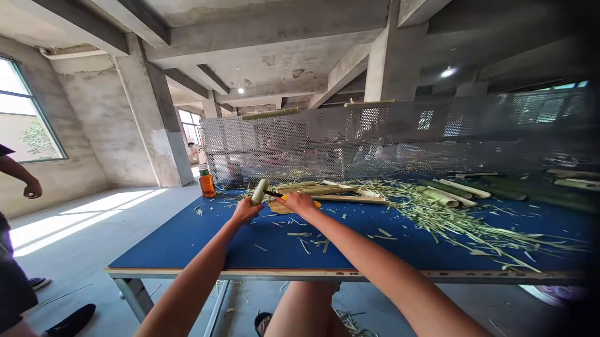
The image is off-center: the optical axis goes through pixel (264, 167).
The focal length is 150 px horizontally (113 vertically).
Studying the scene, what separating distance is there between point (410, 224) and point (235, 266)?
0.485 meters

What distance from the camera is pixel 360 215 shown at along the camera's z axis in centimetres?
48.1

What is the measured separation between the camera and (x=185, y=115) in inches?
297.88

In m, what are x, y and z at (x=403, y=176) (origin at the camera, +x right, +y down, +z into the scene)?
(0.825, 0.068, 0.883)

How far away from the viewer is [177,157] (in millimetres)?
3622

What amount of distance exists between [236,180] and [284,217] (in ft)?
1.700

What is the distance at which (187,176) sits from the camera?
13.374 feet

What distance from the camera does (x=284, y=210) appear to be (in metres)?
0.525

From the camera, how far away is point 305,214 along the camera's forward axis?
1.284 feet

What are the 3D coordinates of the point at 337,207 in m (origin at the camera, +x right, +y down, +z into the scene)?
(0.266, 0.191, 0.540)

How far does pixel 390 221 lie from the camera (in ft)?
1.442

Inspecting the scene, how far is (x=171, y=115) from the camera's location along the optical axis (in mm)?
3168

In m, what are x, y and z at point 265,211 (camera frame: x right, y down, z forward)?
(0.004, 0.207, 0.528)

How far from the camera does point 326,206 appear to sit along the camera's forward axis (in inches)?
21.83
